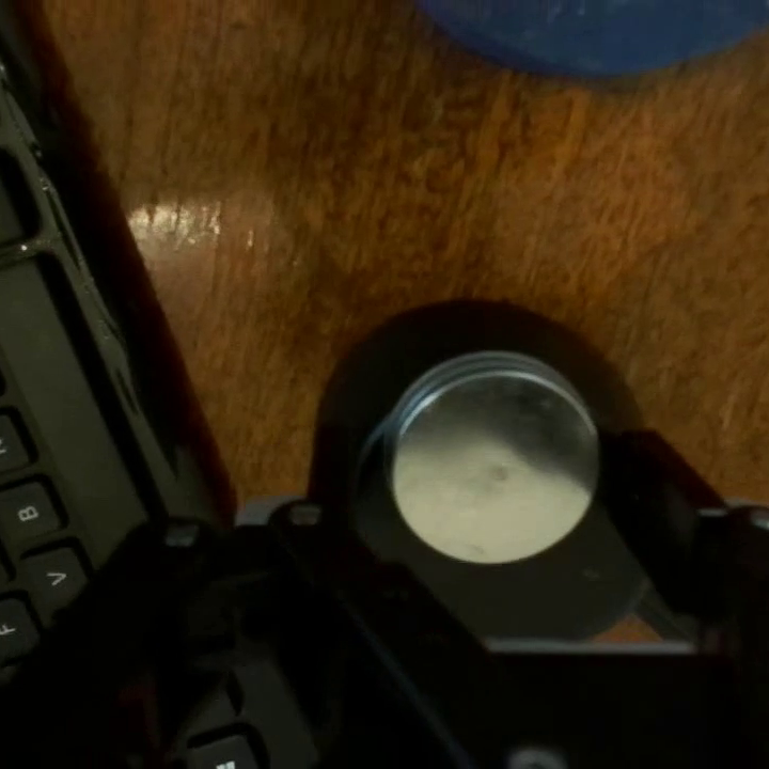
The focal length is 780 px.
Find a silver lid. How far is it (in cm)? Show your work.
Position in the image: (489, 425)
Edge pixels: (387, 458), (598, 458)
Apparent size = 598 − 387 = 211 px
Actual size ≈ 4.3 cm
Depth = focal length × actual size ÷ apparent size = 780 × 4.3 ÷ 211 = 15.9 cm
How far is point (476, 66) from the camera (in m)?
0.18
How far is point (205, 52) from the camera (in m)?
0.18
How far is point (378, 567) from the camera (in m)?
0.10
